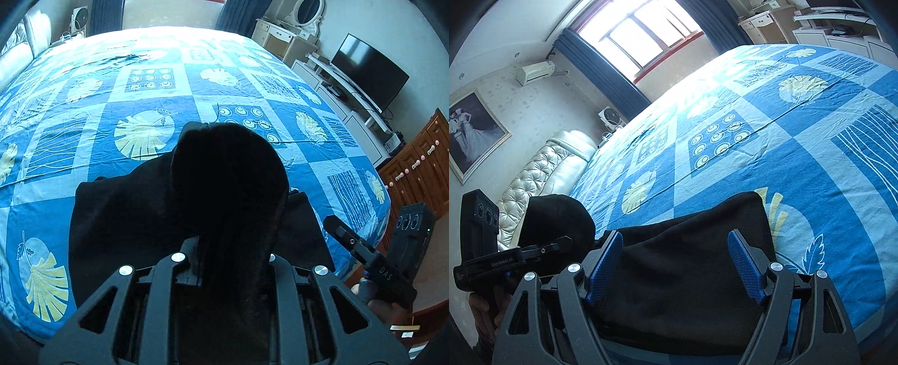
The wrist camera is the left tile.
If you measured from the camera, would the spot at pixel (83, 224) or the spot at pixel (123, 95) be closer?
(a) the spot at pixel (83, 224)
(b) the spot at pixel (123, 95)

(a) the spot at pixel (83, 224)

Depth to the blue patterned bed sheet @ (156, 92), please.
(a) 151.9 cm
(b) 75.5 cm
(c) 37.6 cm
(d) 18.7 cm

(c) 37.6 cm

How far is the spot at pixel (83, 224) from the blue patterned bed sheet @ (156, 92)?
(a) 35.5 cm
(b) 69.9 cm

(a) 35.5 cm

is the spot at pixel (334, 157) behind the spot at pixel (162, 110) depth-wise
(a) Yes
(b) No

(a) Yes

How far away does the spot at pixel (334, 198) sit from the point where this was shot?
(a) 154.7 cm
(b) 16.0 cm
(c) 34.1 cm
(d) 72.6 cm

(c) 34.1 cm

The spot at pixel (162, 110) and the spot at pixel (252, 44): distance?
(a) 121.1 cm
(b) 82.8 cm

(a) 121.1 cm

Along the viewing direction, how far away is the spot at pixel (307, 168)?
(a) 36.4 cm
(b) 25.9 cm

(a) 36.4 cm

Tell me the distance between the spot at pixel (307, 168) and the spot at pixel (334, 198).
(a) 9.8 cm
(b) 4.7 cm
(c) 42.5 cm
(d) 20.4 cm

(a) 9.8 cm

